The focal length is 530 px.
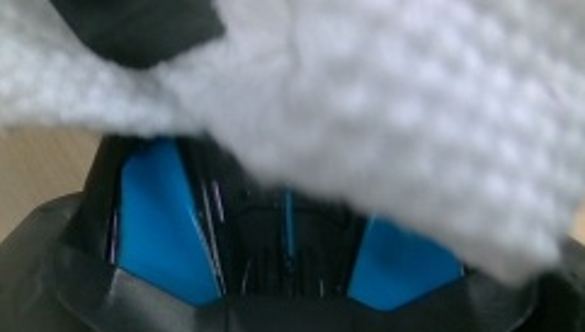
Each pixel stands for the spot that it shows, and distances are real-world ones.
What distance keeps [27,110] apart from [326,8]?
0.049 meters

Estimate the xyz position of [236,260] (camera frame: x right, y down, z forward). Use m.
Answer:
(-0.007, 0.012, 0.069)

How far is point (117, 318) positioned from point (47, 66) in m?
0.044

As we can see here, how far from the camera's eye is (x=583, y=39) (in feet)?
0.217

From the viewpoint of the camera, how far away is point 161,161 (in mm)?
74

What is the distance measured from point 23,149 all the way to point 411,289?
9.5cm

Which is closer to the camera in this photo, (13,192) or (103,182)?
(103,182)

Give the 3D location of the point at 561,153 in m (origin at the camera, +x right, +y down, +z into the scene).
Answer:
(0.031, -0.001, 0.066)

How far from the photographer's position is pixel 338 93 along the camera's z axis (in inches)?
2.27

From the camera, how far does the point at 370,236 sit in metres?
0.072

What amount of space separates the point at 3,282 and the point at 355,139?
4.5cm

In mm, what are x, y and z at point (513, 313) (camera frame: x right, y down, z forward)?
(26, 18, 66)

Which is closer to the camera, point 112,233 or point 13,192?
point 112,233

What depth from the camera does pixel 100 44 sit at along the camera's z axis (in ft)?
0.252

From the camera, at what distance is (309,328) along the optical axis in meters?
0.062

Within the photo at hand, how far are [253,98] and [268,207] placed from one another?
16 millimetres

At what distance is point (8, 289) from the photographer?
0.058 m

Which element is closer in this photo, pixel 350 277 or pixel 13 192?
pixel 350 277

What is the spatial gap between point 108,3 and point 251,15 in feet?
0.065

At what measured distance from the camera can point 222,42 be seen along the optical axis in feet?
0.244

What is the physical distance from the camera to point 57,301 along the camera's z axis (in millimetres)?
66
